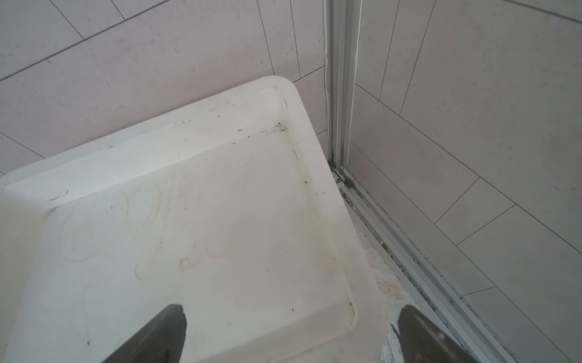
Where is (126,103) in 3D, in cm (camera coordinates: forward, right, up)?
(25.7, -19.2, 8.4)

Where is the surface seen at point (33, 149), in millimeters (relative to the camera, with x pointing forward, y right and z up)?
(235, -277, 32)

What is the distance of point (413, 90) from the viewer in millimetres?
254

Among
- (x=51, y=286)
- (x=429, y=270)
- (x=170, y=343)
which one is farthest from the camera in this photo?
(x=429, y=270)

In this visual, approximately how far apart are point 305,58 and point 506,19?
0.678 feet

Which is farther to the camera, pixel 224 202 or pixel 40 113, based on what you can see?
pixel 40 113

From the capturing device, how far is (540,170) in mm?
184

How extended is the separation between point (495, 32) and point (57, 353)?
1.251ft

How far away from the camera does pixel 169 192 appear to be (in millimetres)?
201

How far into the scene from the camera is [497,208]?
23.1cm

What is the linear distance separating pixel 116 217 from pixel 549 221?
0.386 metres

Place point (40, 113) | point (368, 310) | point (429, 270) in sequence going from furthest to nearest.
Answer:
point (429, 270)
point (40, 113)
point (368, 310)

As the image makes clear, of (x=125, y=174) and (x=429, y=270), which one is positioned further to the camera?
(x=429, y=270)

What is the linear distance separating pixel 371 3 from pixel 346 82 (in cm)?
9.8

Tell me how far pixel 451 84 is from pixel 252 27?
222mm

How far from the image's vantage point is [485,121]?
0.203 metres

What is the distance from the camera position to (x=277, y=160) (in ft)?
0.652

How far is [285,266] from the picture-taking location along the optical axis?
151 mm

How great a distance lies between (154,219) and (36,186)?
0.113m

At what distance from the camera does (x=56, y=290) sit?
17.3cm

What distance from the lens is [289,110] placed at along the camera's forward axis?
181 mm

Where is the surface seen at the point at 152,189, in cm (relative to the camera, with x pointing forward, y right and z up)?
(20.7, -13.0, -0.7)

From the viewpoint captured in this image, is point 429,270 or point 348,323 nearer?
point 348,323
